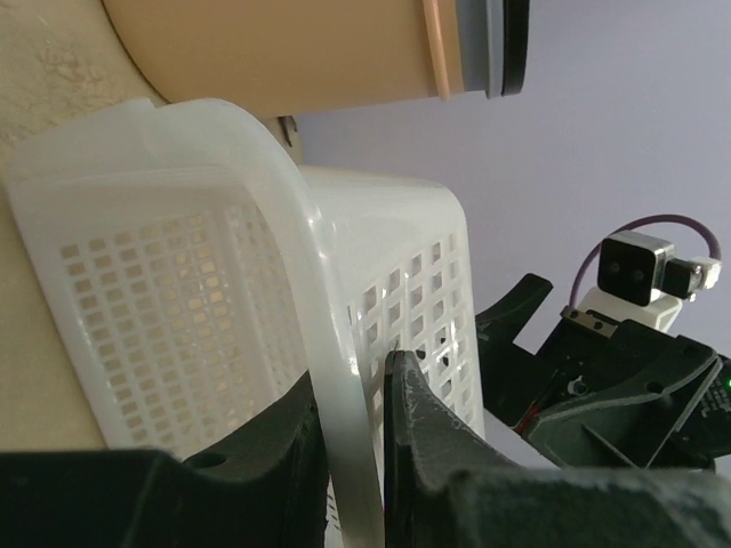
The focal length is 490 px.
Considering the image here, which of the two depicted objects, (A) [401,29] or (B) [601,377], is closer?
(B) [601,377]

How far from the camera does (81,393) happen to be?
307 mm

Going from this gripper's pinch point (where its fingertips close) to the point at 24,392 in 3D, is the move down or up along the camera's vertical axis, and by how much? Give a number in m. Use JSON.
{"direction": "down", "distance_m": 0.037}

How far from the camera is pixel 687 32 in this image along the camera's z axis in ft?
2.050

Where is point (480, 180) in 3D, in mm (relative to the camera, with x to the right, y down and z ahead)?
(171, -138, 720)

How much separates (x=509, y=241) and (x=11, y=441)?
62.9cm

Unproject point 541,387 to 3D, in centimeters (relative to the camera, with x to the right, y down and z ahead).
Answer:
(11.5, 7.4, 31.1)

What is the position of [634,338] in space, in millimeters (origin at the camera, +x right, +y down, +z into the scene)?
(166, 40, 293)

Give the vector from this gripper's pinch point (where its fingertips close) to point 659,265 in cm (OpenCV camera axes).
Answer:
(18.7, -3.2, 15.4)

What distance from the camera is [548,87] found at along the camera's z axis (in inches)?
26.60

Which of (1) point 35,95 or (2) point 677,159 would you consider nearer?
(1) point 35,95

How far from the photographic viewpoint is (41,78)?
0.304 meters

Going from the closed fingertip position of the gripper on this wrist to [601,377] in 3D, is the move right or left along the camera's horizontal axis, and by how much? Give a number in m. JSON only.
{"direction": "right", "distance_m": 0.145}

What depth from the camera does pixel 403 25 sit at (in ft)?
1.075

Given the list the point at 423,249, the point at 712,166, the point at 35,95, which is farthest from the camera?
the point at 712,166

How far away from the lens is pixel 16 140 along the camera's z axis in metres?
0.284

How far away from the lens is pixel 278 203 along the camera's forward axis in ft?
0.318

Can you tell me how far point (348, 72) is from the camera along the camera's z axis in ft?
1.211

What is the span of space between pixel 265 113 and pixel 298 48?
98mm

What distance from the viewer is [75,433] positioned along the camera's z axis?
30.1 cm

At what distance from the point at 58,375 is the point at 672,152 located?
74.1 cm

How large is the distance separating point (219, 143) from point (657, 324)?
0.998 feet

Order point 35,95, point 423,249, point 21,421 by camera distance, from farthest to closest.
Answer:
1. point 35,95
2. point 21,421
3. point 423,249

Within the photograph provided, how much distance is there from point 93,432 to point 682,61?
2.551 feet

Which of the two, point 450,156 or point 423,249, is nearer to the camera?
point 423,249

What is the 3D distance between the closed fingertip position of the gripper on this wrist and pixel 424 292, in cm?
3.1

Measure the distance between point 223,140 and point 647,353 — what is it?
0.278 meters
